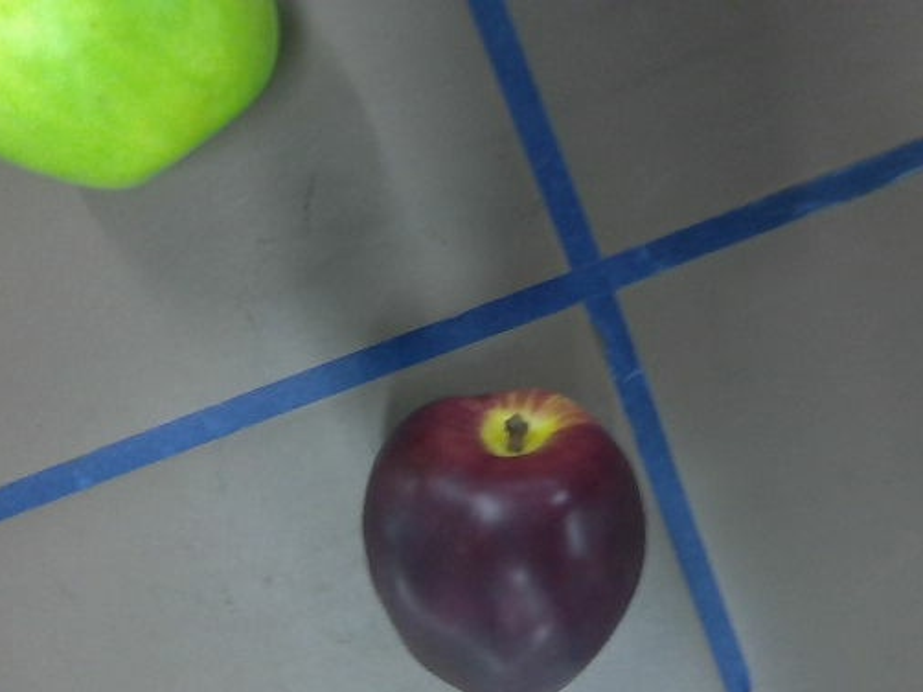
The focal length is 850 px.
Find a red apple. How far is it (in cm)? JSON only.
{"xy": [502, 514], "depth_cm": 21.5}
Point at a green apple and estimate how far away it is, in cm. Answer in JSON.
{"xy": [94, 92], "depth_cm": 17.7}
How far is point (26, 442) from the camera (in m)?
0.258
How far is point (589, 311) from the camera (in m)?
0.262
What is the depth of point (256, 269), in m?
0.251
